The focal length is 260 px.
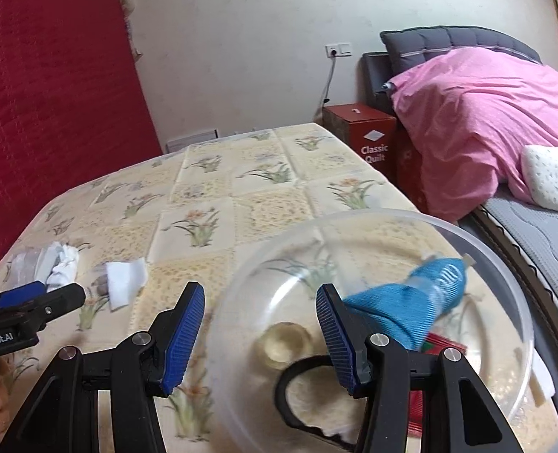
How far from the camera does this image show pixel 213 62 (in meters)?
1.453

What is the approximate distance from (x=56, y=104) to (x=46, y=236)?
0.785 m

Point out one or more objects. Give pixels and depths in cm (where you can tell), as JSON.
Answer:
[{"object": "red box", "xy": [373, 144], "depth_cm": 126.8}, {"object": "clear plastic bowl", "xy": [505, 272]}]

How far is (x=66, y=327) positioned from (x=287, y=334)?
0.235m

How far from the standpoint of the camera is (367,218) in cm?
27.0

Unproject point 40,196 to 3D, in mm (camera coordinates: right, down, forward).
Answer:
(-837, -103, 637)

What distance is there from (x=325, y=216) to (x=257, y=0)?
1717 mm

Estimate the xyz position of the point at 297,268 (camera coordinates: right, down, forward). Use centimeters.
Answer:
(1.6, 3.8, 23.3)

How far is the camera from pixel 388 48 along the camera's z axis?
1.224 m

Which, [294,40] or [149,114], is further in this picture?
[149,114]

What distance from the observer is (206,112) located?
1.654 metres

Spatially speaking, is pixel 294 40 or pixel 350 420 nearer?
pixel 350 420

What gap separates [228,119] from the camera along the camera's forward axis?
1.690m

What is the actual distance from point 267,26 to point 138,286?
68.28 inches

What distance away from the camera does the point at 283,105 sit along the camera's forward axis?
1.640 metres

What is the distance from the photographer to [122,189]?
0.452m

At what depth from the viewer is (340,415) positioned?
0.126m

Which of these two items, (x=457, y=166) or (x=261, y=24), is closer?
(x=457, y=166)
